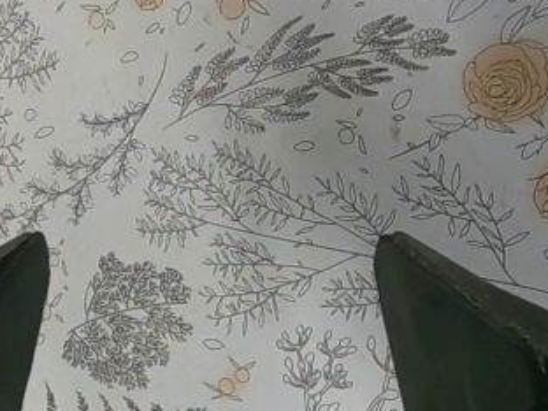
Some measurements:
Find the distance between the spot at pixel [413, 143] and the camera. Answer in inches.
9.6
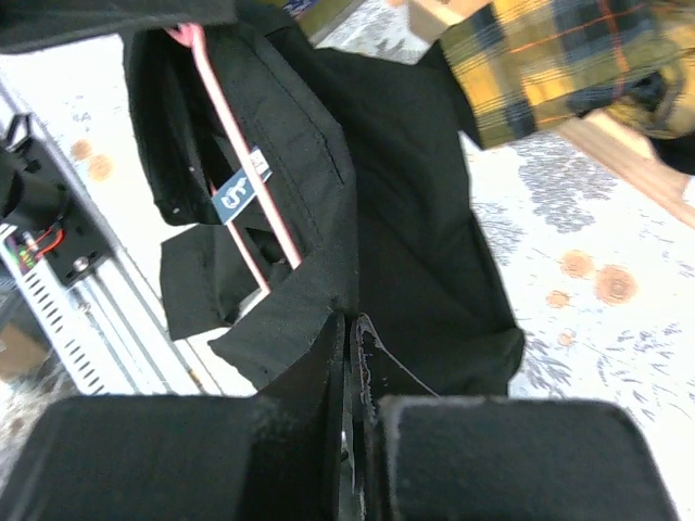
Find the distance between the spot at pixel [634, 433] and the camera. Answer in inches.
1.3
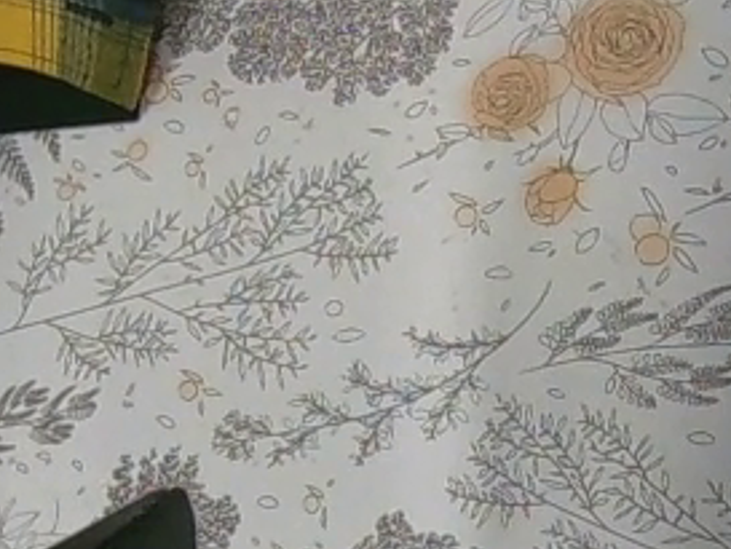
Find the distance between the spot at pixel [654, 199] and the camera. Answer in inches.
12.9
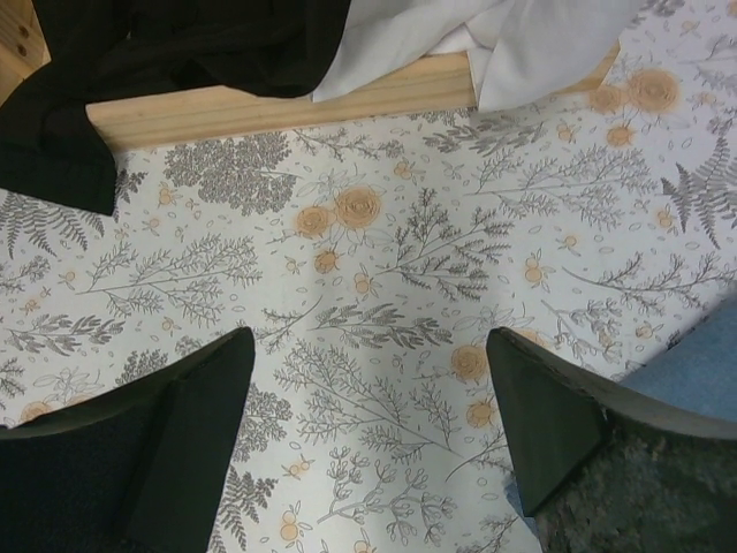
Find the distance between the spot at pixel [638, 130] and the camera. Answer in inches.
15.2
